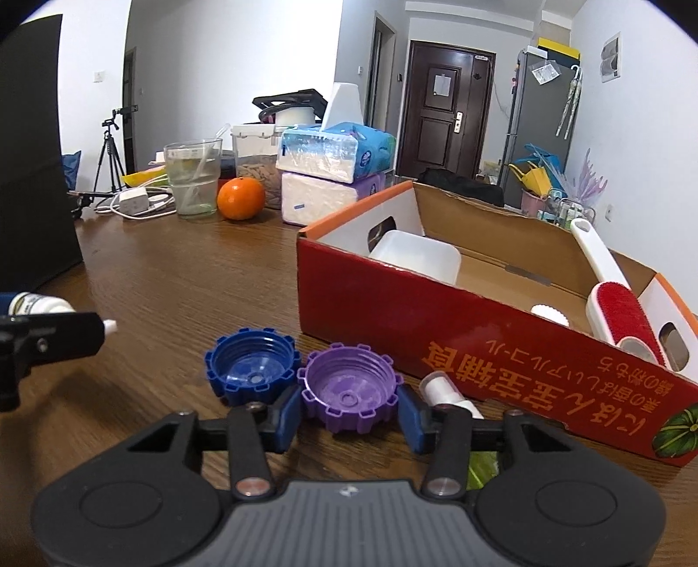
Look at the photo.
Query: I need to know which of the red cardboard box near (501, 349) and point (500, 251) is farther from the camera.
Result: Point (500, 251).
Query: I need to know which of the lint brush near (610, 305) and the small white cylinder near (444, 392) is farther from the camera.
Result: The lint brush.
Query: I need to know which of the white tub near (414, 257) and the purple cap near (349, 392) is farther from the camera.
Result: The white tub.
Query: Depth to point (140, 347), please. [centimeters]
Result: About 19.3 cm.
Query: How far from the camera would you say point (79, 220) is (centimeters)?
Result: About 41.1 cm.
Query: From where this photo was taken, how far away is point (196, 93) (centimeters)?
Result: About 249.0 cm.
